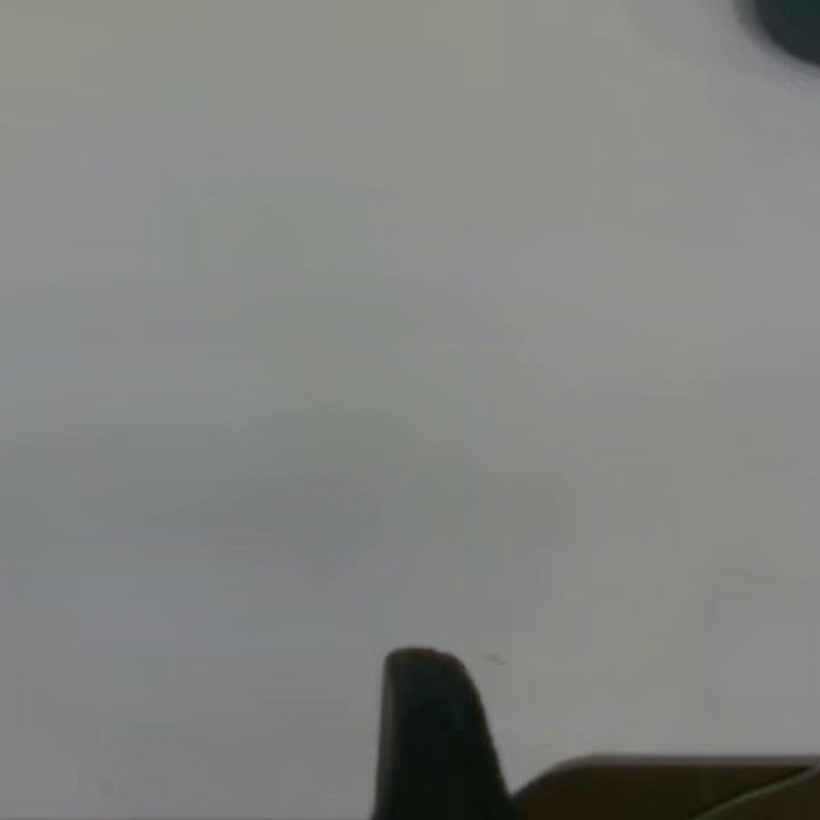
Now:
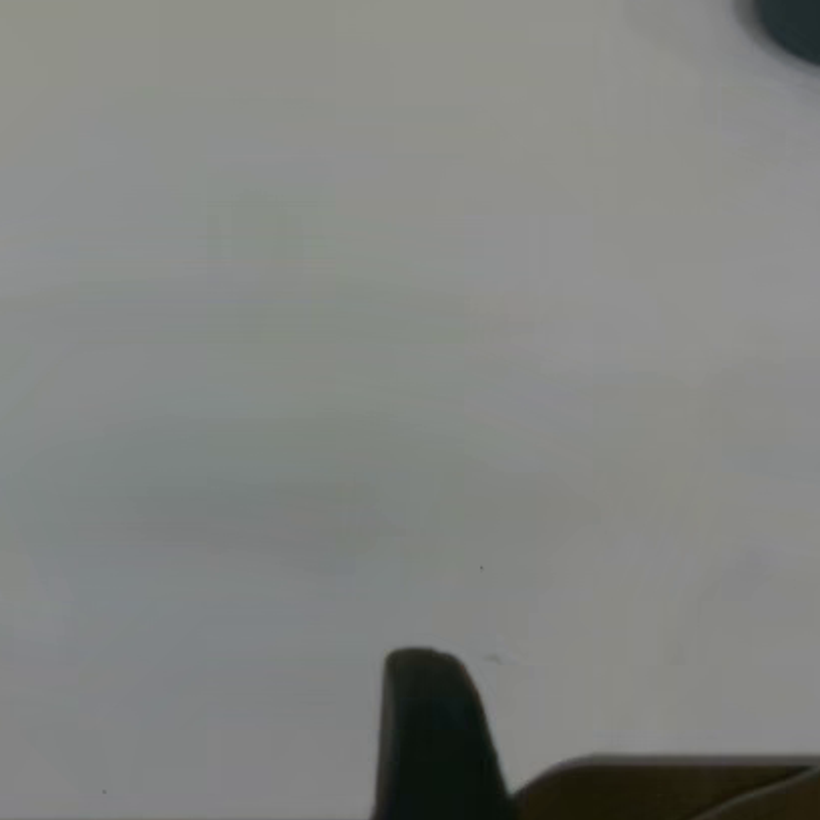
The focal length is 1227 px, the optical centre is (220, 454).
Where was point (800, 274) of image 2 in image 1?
[800, 274]
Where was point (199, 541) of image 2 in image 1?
[199, 541]
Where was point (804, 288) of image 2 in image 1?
[804, 288]
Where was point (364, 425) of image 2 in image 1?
[364, 424]
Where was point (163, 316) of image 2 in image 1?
[163, 316]
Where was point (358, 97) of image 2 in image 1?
[358, 97]
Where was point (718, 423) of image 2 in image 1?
[718, 423]
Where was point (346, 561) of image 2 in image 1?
[345, 561]
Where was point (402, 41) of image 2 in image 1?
[402, 41]
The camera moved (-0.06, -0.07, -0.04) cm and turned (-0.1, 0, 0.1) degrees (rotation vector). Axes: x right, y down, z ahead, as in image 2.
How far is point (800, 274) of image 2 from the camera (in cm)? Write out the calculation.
In image 1: (800, 274)
Lens distortion: small
Without the rotation = (800, 274) rotated by (0.1, 0, -0.1) degrees = (800, 271)
Parallax in y = 271 − 274 = -3 px, too small to triangulate
Depth by eye ≈ 54.9 cm
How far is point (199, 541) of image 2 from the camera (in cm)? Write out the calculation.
In image 1: (199, 541)
Lens distortion: small
Without the rotation = (199, 541) rotated by (0.1, 0, -0.1) degrees = (199, 539)
Parallax in y = 539 − 541 = -2 px, too small to triangulate
Depth by eye ≈ 51.0 cm
